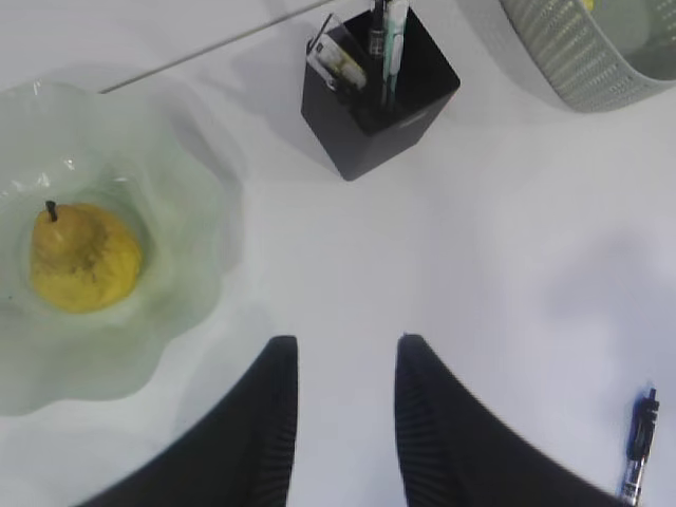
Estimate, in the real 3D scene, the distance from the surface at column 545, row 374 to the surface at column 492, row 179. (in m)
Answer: 0.162
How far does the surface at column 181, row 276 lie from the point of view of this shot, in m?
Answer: 0.382
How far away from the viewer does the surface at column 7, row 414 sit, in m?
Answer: 0.325
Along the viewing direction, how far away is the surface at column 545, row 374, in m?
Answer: 0.411
